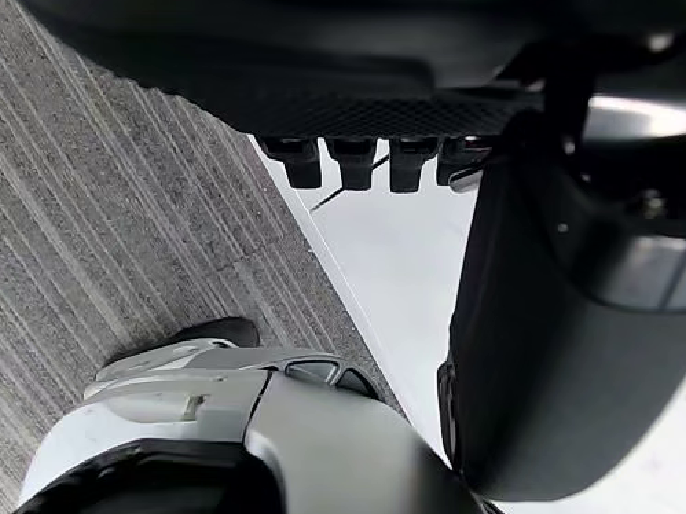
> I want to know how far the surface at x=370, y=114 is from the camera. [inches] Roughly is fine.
3 in.
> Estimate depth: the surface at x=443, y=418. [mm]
73 mm.
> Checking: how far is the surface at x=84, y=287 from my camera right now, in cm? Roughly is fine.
54 cm.
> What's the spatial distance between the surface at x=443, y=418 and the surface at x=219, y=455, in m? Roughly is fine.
0.06 m.
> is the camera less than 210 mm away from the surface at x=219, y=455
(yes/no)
Yes.
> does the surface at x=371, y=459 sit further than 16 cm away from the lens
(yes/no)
No.
